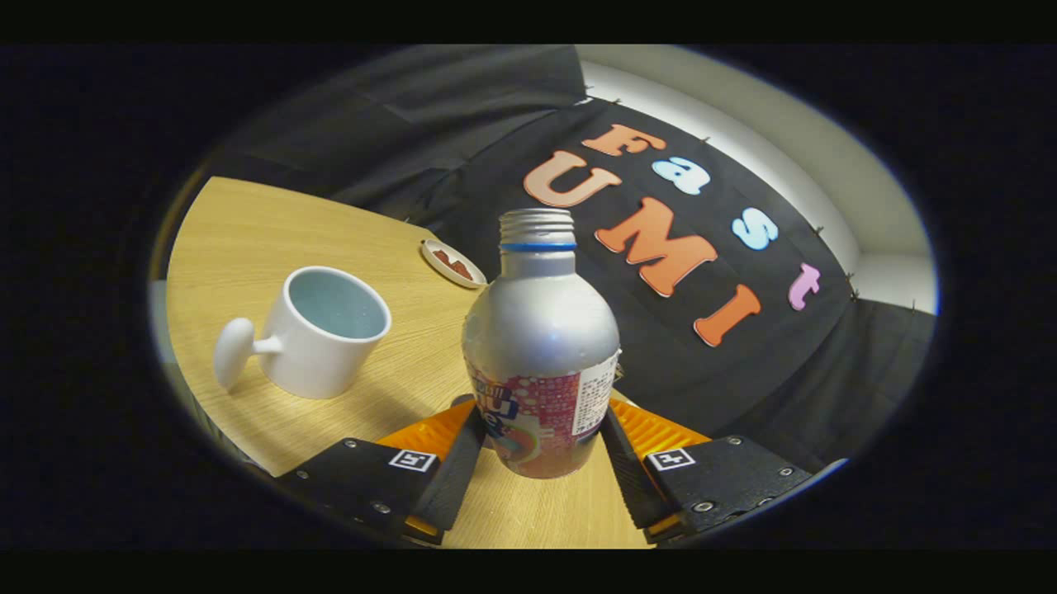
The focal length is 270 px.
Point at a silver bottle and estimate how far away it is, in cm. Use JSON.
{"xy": [541, 337], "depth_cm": 8.8}
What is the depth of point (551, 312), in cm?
9.1
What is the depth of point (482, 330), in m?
0.096
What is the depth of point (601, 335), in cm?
9.6
